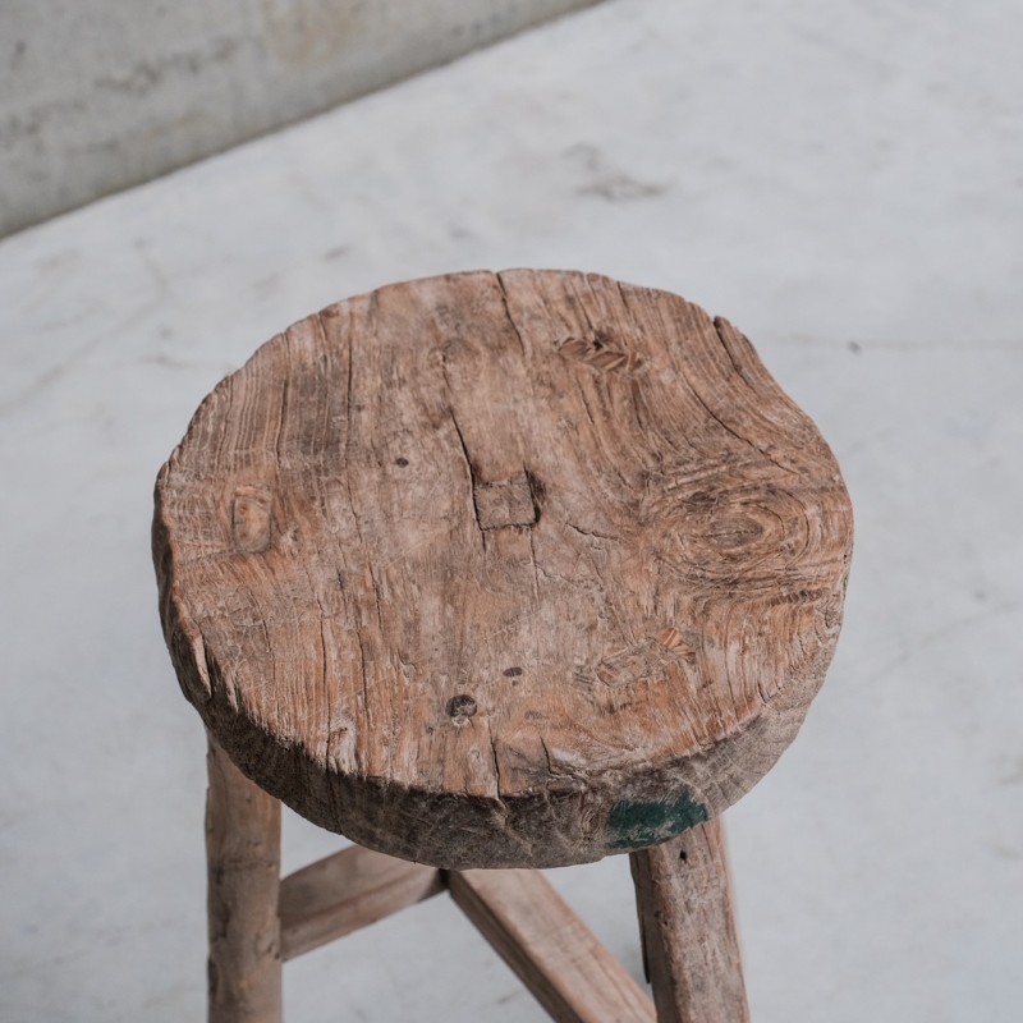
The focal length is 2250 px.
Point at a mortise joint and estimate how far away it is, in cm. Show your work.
Location: (507, 501)
Edge pixels: (476, 507), (541, 492)
Span in the image = sqrt((541 - 476)**2 + (507 - 492)**2) = 67 px
Real span ~ 3.0 cm
Depth = focal length * real span / span in the image = 2250 * 3.0 / 67 = 100.7 cm
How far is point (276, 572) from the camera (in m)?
0.982
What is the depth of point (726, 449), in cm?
103.3
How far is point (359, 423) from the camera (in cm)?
106.8
